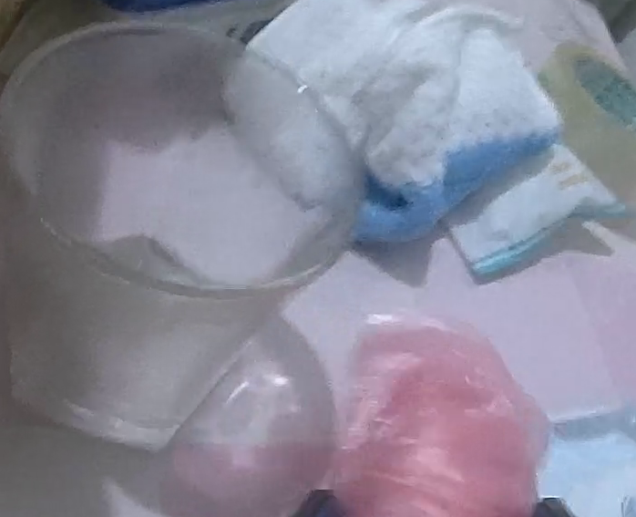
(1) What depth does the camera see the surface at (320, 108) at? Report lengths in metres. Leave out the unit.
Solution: 0.155
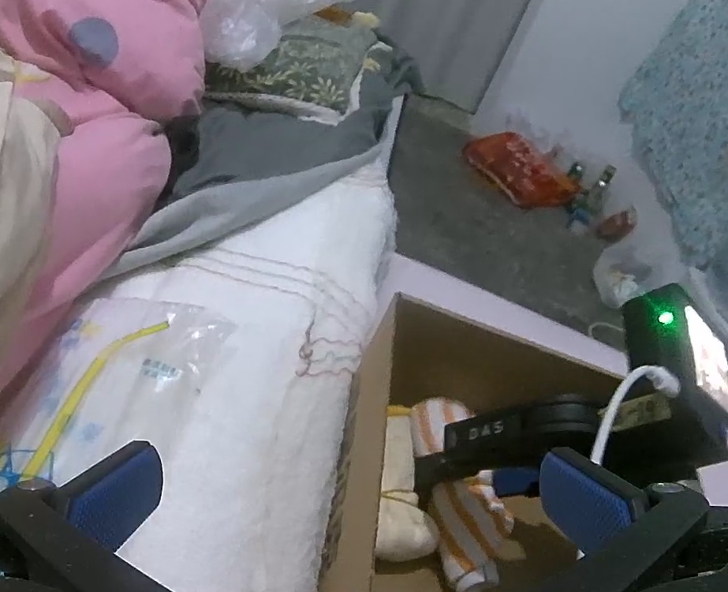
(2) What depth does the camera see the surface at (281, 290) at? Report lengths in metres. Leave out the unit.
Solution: 0.391
